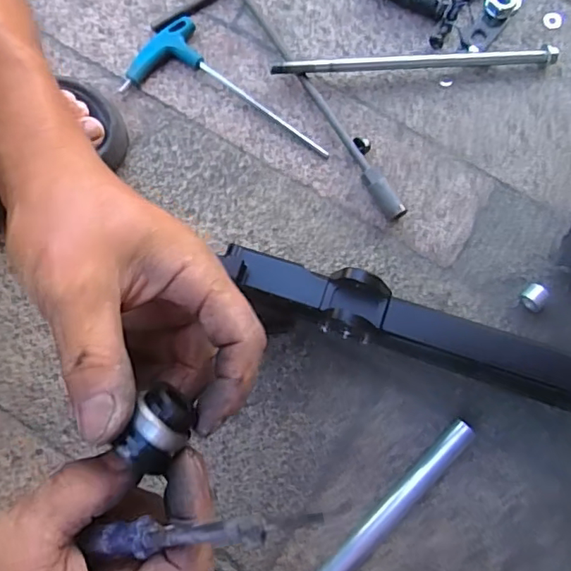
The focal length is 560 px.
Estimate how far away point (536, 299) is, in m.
0.471
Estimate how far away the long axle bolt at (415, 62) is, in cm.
51.5
